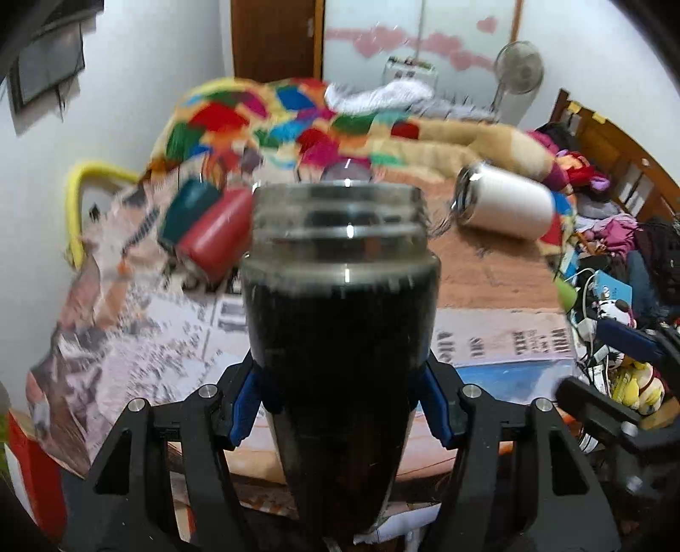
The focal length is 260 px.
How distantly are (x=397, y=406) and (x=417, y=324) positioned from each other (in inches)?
1.21

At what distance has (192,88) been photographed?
146.4 centimetres

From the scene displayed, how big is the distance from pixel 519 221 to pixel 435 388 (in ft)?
0.98

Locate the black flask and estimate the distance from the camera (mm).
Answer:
(340, 340), 64 mm

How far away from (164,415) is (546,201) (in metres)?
0.41

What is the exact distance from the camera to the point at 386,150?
2.010 feet

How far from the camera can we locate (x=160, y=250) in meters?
0.43

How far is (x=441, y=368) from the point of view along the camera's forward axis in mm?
89

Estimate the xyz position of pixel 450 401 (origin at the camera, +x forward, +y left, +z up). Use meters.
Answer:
(0.072, -0.036, -0.041)

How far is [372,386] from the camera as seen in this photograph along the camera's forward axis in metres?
0.07

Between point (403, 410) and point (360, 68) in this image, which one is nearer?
point (403, 410)

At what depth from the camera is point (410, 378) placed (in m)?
0.08

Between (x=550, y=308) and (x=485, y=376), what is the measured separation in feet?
0.48

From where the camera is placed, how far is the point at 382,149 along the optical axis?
613 mm

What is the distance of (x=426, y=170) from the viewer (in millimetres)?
578

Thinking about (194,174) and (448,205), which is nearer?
(448,205)

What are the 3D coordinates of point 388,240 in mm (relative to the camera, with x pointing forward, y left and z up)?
(66, -12, 9)

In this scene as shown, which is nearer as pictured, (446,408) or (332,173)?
(446,408)
